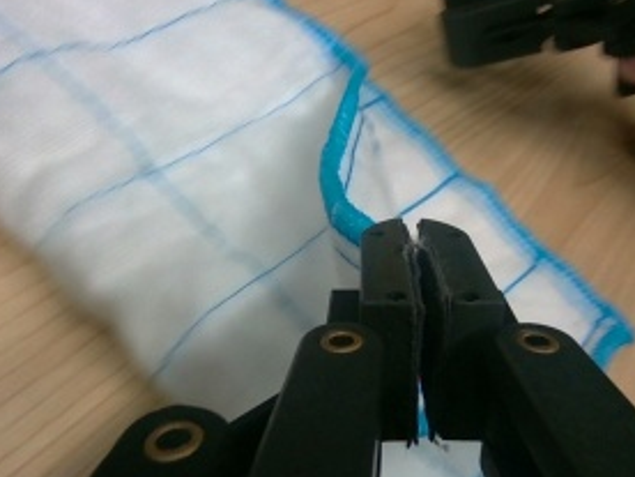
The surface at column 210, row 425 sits 2.4 inches from the camera.
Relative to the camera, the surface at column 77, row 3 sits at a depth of 6.6 inches.
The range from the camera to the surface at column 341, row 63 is 8.0 inches.
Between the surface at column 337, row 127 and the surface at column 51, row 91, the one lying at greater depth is the surface at column 337, row 127.
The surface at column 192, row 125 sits 6.3 inches from the camera.
